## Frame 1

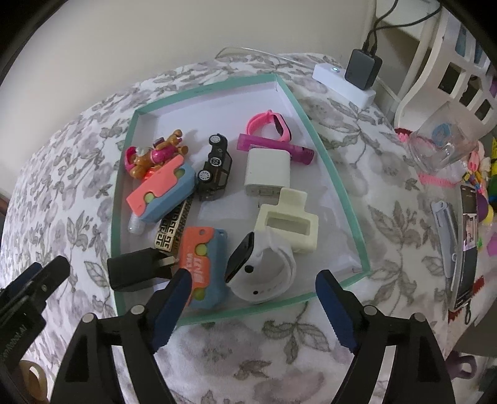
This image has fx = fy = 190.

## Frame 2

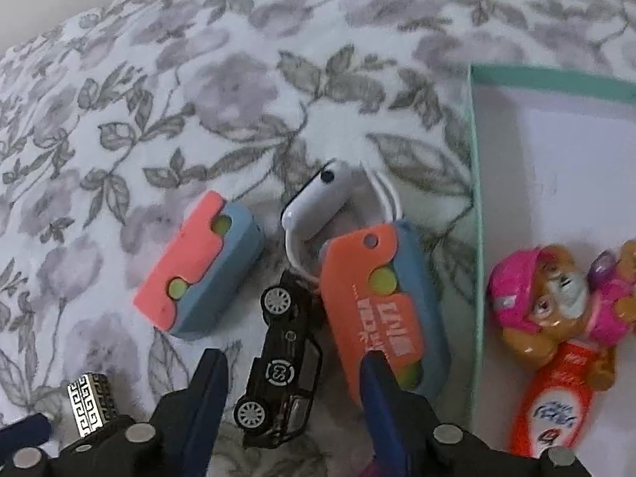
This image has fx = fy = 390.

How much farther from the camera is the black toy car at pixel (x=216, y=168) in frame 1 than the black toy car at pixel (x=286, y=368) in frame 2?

3.0 centimeters

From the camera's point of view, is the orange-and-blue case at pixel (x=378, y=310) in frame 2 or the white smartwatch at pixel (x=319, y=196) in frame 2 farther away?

The white smartwatch

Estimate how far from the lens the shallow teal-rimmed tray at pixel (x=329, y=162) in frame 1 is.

17.4 centimeters

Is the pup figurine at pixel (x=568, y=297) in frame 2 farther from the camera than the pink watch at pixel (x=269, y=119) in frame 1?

No

